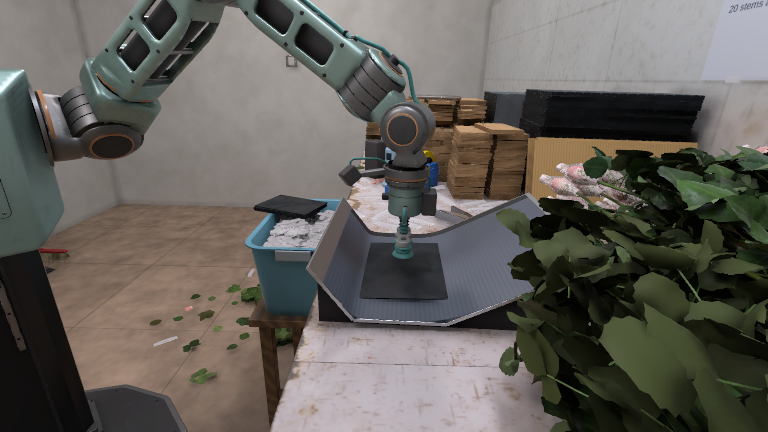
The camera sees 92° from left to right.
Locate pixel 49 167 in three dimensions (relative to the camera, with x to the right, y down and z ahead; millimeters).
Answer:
(-535, -78, 599)

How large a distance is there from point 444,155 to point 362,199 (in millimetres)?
329

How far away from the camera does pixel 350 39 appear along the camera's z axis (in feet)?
1.634

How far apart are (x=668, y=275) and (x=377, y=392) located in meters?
0.282

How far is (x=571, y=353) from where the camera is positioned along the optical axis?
0.767 ft

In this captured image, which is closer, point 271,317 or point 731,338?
point 731,338

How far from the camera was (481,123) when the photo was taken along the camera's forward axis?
1084 mm

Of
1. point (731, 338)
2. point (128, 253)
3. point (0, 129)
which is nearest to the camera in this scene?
point (731, 338)

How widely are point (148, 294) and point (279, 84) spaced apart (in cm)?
178.6

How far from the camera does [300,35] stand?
504 millimetres

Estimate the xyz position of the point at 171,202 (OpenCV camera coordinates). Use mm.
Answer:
(-1859, -118, 3275)

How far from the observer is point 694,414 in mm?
199

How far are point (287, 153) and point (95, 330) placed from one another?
6.034 feet

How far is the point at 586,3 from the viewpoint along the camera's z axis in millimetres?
1415

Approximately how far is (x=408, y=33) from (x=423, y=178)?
2613 mm

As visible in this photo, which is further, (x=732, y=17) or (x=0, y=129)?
(x=732, y=17)

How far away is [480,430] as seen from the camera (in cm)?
35.0

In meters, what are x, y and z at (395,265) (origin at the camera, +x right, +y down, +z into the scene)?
(0.019, 0.082, 0.618)

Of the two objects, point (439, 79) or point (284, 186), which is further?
point (284, 186)

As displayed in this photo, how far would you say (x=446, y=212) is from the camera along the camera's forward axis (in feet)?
2.819

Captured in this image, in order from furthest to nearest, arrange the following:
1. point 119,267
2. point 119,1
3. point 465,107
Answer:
point 119,1, point 119,267, point 465,107

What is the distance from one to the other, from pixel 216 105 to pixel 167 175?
2.516 ft

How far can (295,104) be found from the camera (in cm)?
297.9
